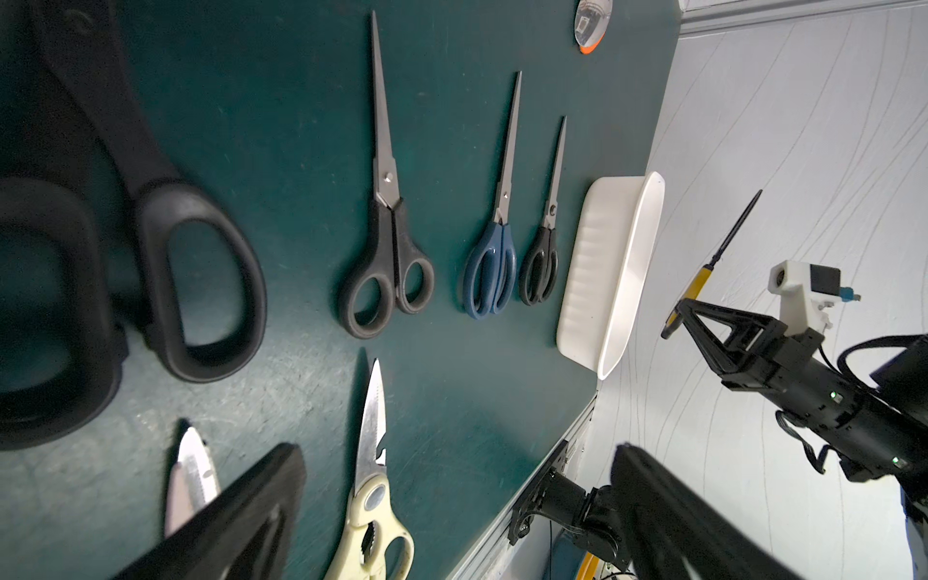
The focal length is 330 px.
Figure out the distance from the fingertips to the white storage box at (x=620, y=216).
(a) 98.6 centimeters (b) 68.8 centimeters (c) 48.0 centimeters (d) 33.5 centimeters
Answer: d
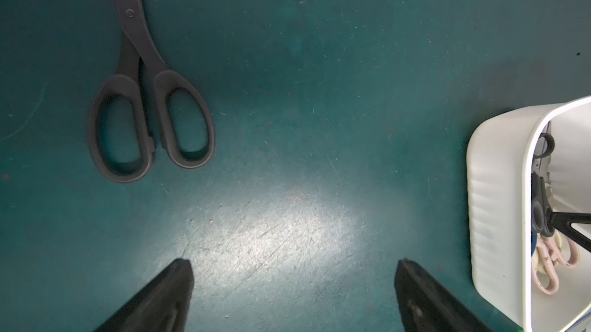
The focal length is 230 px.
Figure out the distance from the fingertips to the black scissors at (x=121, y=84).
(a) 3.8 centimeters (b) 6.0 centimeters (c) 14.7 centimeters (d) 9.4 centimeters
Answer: c
